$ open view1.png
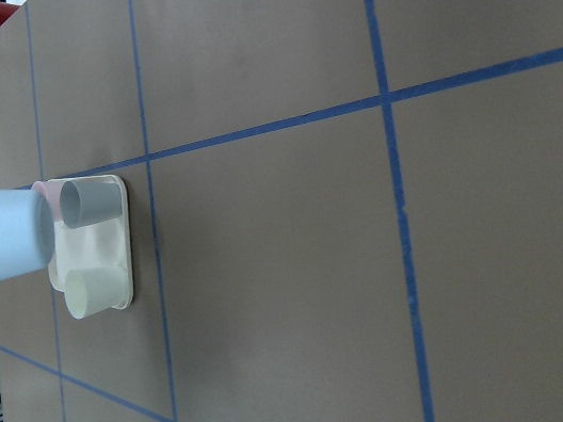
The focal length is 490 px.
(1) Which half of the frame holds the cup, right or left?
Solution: left
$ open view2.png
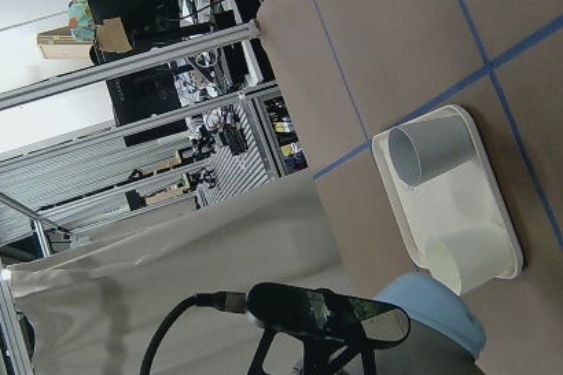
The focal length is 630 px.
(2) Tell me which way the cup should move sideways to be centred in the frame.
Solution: left
